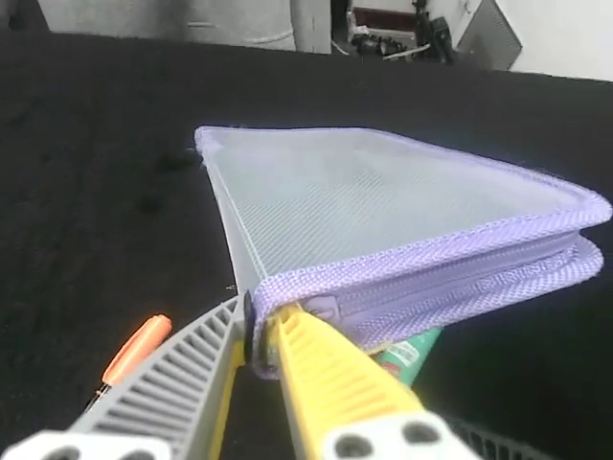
Out of pixel column 430, row 27 and pixel column 544, row 120, which is closer in? Pixel column 544, row 120.
In terms of depth, which comes first from the camera: pixel column 128, row 402 or pixel column 481, row 402? Pixel column 128, row 402.
camera distance: pixel column 144, row 418 less than pixel column 189, row 171? Yes.
How far is pixel column 480, row 125 from where the picture was taken? About 0.350 m.
